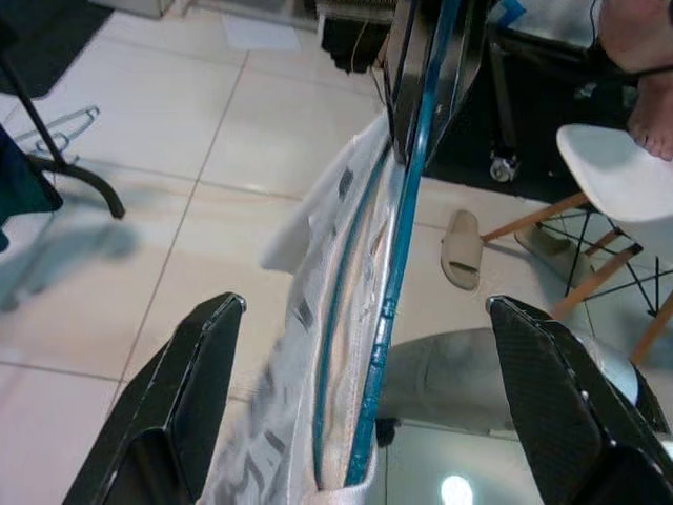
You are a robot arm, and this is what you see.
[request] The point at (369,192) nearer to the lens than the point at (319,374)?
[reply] No.
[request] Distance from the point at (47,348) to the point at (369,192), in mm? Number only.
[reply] 899
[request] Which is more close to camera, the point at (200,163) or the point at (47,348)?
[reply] point at (47,348)
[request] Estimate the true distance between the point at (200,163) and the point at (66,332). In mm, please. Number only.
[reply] 531
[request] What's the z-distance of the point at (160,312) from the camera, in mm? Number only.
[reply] 894
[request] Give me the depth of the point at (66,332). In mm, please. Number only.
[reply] 842
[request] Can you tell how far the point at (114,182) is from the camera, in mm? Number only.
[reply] 1062
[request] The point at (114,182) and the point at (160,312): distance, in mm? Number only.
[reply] 390
